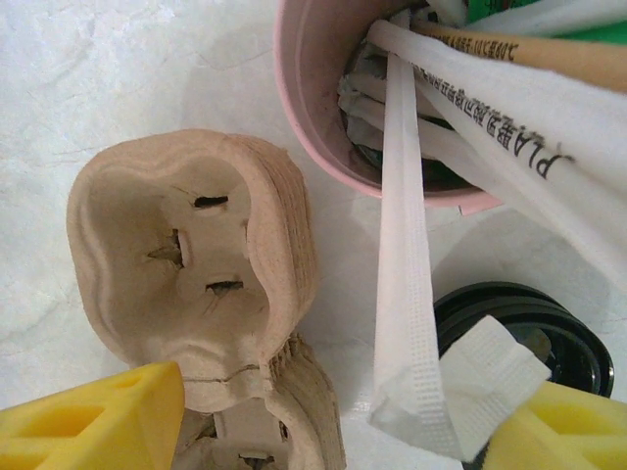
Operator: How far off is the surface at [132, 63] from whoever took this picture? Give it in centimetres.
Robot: 24.9
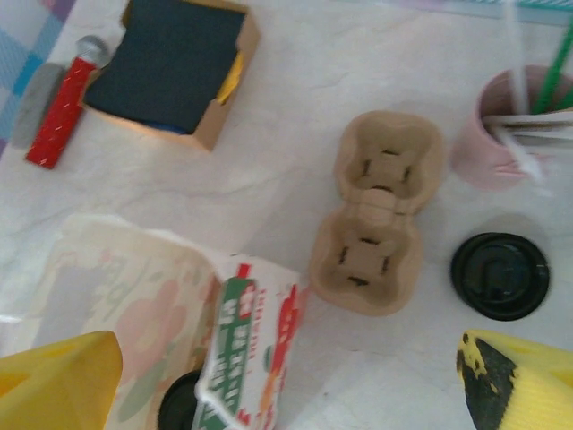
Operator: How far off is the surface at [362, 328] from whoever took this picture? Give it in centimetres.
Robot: 42.0
